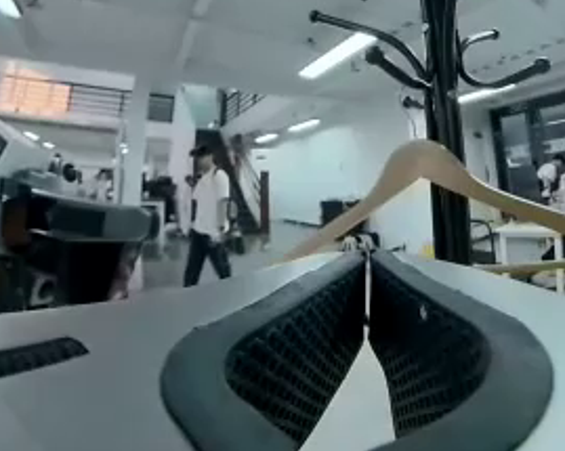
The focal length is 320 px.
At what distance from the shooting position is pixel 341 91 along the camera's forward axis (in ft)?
14.155

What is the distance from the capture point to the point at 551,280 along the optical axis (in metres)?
2.661

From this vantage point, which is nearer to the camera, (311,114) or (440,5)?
(440,5)

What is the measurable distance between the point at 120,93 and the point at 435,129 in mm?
5343

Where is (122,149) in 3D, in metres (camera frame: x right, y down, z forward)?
(-2.014, -0.814, 3.879)

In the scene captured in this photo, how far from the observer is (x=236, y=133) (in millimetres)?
5168

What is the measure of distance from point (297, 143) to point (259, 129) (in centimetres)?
81.4

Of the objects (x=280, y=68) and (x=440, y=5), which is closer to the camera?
(x=440, y=5)

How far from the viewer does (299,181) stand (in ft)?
18.585

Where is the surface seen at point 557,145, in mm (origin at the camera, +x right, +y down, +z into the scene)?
(4222, -910, 3681)

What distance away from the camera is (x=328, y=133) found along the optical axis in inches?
198.42

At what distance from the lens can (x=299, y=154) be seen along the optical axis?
551.7 centimetres

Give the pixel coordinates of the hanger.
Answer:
[469, 185]

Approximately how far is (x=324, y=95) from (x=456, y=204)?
14.209 ft

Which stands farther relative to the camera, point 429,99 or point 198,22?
point 198,22

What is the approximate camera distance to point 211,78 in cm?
395.1

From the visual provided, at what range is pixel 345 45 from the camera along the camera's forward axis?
2.399 meters

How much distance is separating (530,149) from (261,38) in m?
4.386
